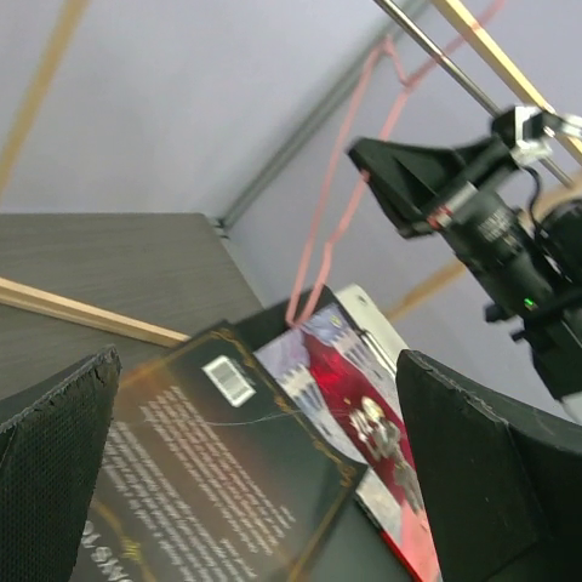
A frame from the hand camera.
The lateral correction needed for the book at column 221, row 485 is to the left.
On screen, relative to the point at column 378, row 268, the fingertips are lower.
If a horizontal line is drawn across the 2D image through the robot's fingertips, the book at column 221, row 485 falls below it.
